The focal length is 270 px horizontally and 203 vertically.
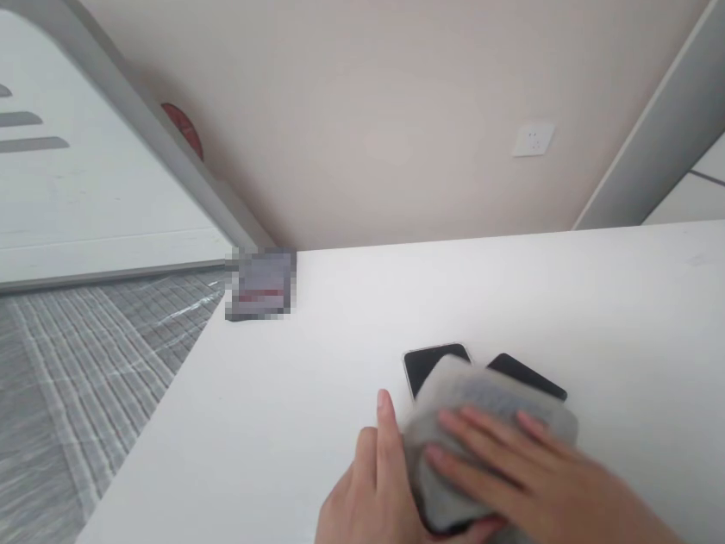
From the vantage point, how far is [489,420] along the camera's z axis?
0.21m

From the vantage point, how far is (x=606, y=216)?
2.215ft

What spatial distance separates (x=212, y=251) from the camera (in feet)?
2.32

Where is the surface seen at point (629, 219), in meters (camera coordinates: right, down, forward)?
(0.727, -0.192, 0.623)

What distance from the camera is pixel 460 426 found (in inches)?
8.43

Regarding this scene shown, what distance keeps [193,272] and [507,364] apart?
30.72 inches

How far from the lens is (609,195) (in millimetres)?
648

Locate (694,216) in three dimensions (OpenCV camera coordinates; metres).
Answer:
(1.257, -0.280, 0.818)

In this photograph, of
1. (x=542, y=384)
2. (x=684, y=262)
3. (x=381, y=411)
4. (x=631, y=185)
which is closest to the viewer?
(x=381, y=411)

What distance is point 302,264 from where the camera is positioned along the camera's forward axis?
1.539 ft

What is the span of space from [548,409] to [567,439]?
0.092 ft

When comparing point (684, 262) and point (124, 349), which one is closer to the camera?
point (684, 262)

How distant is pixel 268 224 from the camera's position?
800mm

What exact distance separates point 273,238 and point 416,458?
2.431 feet

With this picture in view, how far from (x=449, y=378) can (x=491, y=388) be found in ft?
0.13

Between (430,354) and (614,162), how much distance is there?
852 mm

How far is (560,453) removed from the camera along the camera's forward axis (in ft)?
0.60

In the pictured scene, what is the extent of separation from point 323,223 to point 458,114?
1.614 feet

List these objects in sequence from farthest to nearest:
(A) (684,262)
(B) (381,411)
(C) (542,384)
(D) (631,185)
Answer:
(D) (631,185) → (A) (684,262) → (C) (542,384) → (B) (381,411)

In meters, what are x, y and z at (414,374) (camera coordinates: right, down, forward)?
(0.054, 0.139, 0.274)

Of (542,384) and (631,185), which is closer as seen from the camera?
(542,384)

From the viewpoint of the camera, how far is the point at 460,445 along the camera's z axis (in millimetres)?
204

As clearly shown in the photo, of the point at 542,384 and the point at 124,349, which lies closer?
the point at 542,384
